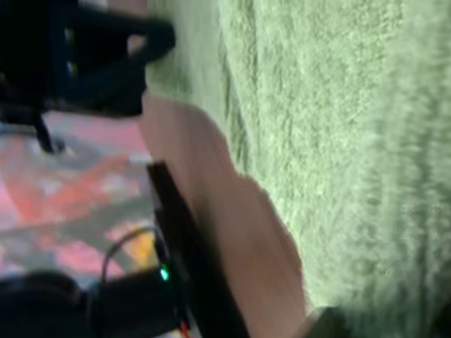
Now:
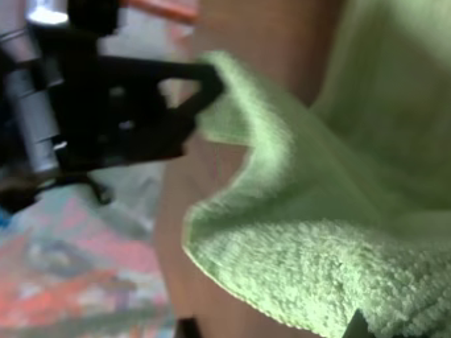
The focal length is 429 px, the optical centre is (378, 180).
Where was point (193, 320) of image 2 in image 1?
[163, 163]
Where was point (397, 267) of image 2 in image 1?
moved
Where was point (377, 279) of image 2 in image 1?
moved
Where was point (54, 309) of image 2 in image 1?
[83, 201]
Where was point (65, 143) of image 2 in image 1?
moved
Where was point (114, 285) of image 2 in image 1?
[129, 170]
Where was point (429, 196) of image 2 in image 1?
out of view
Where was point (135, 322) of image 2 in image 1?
hidden
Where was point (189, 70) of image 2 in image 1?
moved
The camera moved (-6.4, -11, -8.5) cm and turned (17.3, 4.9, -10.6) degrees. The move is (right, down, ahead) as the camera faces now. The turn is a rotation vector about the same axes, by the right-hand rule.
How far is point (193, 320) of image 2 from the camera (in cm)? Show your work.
Same point in image 1: (163, 163)
Lens distortion: small
Corrected for the turn = (163, 163) rotated by (-17.3, -4.9, 10.6) degrees = (105, 250)
Shift in x = 105 − 193 = -88 px
Pixels from centre = 105 − 378 = -273 px
Depth = (focal length × move right − pixels from centre × move ahead) / shift = (429 × (-6.4) − (-273) × (-8.5)) / (-88) = (-2745.6 − 2320.5) / (-88) = -5066.1 / (-88) = 57.6 cm
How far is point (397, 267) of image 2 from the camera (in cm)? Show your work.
Same point in image 1: it moved, so can't triangulate
Depth ≈ 9.2 cm
